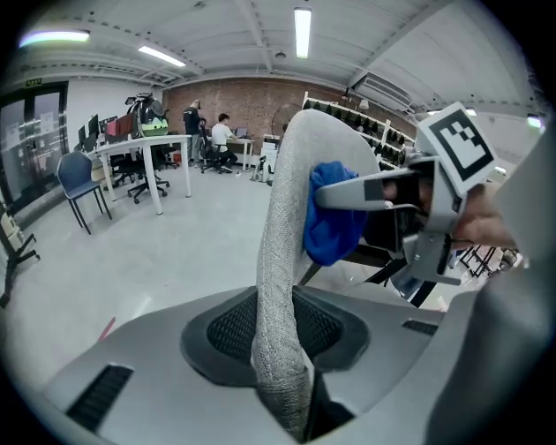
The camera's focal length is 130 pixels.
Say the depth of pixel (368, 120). 2.28 m
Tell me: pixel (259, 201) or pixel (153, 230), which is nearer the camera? pixel (153, 230)
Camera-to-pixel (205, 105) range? 2.84 m
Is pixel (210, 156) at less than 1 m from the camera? nope
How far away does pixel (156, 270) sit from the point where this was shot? 0.66 m
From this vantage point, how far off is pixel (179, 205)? 1.38 m
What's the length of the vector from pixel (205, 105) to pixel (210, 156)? 2.17 m
